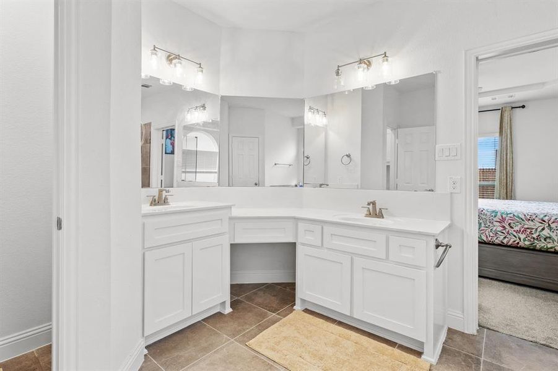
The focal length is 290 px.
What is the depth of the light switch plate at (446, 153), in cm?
215.6
